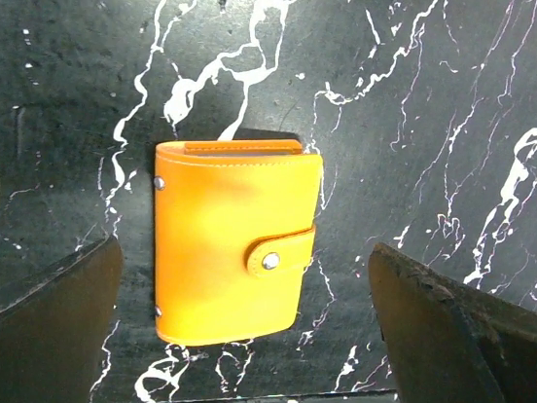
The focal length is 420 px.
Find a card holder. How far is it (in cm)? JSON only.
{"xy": [236, 187], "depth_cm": 18.5}
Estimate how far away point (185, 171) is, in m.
0.180
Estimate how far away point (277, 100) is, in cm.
19.9
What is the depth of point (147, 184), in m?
0.197
